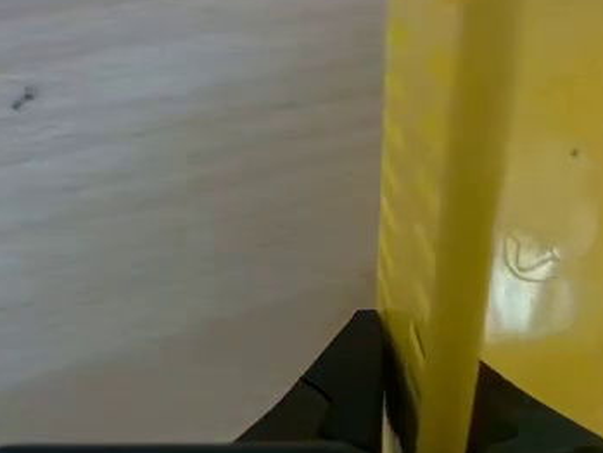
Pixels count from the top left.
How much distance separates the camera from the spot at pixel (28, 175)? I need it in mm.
125 mm, roughly.

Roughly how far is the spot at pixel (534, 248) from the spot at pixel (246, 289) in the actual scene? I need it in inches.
3.0 in

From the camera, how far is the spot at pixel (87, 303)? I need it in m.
Approximately 0.131 m.

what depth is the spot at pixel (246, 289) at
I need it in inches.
It's about 5.4 in away.

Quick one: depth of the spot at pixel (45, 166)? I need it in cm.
Roughly 12.5 cm.

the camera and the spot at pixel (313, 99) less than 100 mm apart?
no

